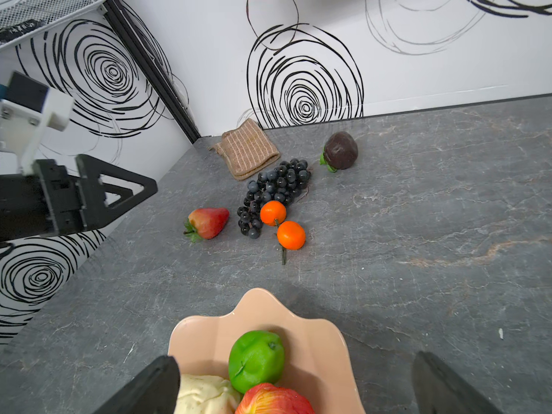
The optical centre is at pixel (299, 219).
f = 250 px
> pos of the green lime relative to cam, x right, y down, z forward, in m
(-0.035, 0.117, 0.229)
